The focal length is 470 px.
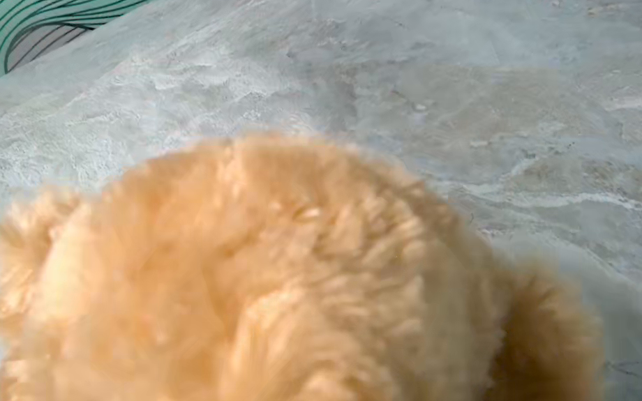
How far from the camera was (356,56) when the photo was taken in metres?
0.423

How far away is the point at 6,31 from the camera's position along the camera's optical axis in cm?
52.7

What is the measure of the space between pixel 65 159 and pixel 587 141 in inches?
15.27

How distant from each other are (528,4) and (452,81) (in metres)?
0.120

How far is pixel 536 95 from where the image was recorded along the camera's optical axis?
13.92 inches

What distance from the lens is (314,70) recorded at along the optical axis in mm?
417

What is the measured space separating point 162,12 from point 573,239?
47.9 centimetres

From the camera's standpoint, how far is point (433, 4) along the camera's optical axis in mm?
462

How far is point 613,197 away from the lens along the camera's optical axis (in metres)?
0.287

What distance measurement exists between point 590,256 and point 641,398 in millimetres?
70

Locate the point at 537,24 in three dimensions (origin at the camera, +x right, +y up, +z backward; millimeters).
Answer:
(173, 133, -412)

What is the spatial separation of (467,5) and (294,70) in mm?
166

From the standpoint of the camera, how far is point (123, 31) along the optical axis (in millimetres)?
526

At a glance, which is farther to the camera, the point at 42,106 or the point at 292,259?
the point at 42,106

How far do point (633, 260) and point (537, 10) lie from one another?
0.247 m

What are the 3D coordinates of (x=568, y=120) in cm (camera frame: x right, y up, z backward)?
(15.9, 4.9, -33.3)

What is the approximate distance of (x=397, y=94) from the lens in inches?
14.87

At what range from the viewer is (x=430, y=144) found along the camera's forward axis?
1.096 feet

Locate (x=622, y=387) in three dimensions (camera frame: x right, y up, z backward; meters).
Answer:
(0.127, -0.076, -0.217)

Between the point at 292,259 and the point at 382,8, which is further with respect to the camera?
the point at 382,8
